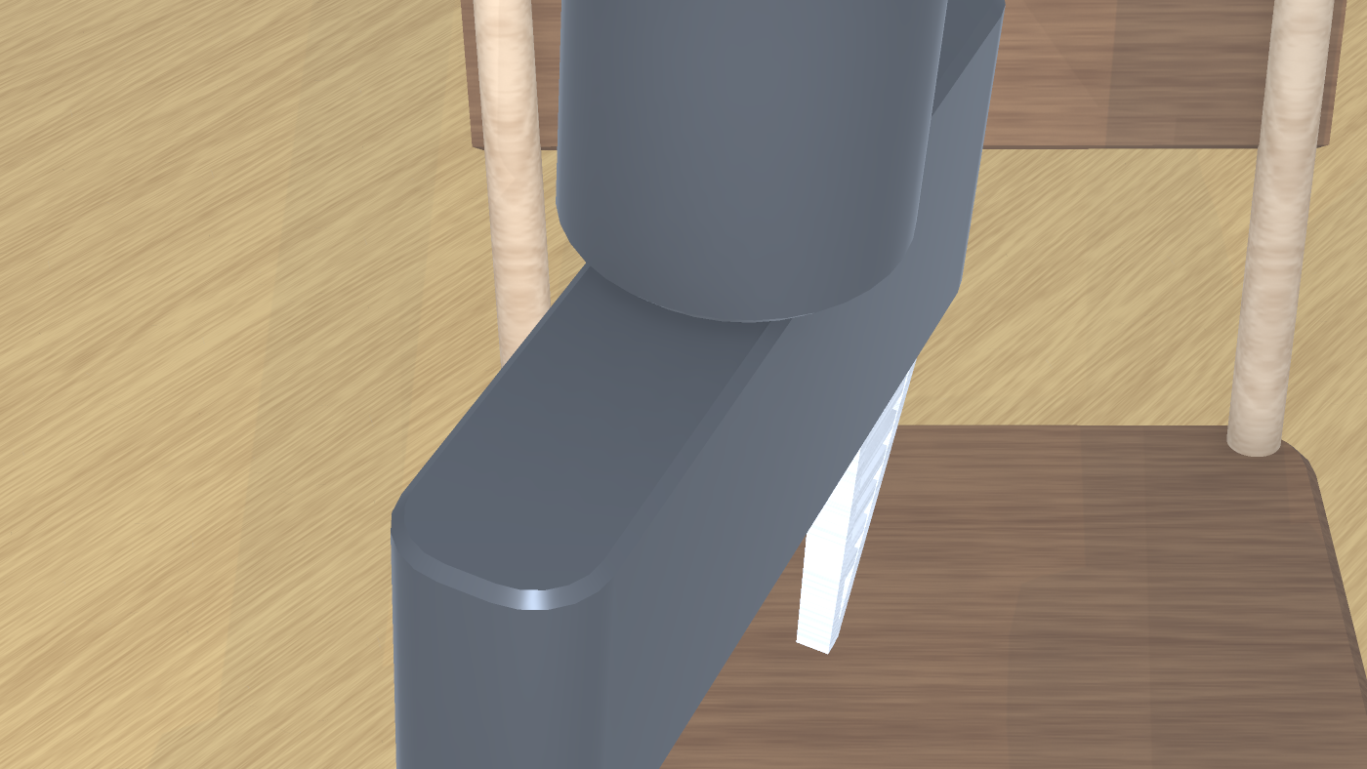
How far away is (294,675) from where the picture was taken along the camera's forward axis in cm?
202.6

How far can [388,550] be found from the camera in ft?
7.04

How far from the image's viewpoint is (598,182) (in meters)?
0.34

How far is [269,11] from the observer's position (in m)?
2.90

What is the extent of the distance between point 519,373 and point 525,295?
3.523 ft

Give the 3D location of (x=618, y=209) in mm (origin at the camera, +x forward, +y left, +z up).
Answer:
(336, 8, 21)

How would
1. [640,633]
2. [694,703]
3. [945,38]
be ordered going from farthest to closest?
[945,38] → [694,703] → [640,633]

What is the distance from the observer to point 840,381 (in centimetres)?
38.2

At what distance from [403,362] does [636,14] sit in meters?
2.06

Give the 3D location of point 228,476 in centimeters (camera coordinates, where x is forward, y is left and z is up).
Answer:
(222.9, 36.5, -7.4)

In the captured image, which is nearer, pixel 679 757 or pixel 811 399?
pixel 811 399

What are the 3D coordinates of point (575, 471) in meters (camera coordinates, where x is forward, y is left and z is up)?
(0.323, 0.013, -0.010)

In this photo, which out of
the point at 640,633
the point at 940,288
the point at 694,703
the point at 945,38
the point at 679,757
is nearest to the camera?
the point at 640,633

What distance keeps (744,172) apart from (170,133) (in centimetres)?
243.1

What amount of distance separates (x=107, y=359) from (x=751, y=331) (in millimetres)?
2090

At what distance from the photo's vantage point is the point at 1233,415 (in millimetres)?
1442

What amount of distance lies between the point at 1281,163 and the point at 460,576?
42.92 inches

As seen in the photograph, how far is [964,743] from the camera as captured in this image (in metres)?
1.27

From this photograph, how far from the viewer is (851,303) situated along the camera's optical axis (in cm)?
37.4

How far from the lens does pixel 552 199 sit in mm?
2572

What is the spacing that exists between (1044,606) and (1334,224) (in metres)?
1.25

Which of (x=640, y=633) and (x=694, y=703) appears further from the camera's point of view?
(x=694, y=703)

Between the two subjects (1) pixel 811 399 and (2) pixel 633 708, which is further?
(1) pixel 811 399
